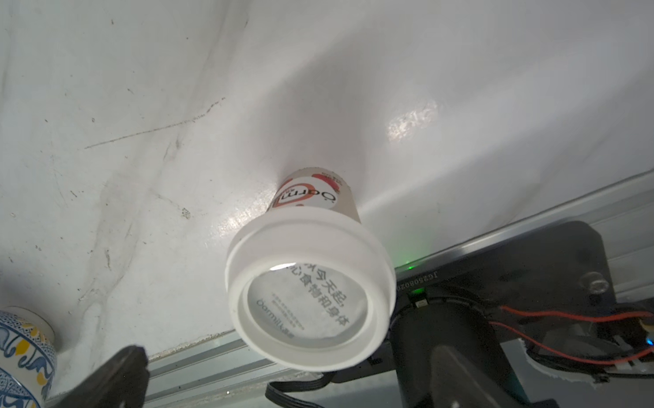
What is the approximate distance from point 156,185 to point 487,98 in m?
0.190

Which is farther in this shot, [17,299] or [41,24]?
[17,299]

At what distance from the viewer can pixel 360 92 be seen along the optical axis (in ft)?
0.489

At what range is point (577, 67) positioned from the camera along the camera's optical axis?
0.474 feet

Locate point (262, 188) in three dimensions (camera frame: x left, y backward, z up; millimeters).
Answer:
(40, -176, 9)

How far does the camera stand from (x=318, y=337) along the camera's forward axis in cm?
12.5

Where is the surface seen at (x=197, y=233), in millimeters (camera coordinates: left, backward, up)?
(90, -194, -19)

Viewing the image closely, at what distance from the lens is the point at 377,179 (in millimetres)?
172

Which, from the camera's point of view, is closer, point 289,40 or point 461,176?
point 289,40

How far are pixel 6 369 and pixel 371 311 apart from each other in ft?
0.917

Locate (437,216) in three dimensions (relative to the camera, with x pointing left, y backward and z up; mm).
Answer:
(-63, -184, -6)

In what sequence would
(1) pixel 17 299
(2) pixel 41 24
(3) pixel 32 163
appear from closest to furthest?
(2) pixel 41 24, (3) pixel 32 163, (1) pixel 17 299

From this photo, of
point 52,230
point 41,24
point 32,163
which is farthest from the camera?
point 52,230

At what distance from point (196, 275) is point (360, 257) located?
0.162 metres

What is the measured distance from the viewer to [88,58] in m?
0.140

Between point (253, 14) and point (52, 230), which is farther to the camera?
point (52, 230)

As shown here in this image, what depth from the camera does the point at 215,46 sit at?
13.8 cm

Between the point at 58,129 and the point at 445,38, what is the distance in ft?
0.715

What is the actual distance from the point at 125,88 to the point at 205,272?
126 millimetres

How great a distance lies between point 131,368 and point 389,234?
147mm

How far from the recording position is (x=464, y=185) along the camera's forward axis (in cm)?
17.3

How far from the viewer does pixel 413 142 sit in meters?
0.161

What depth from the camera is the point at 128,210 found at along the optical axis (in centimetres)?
18.6
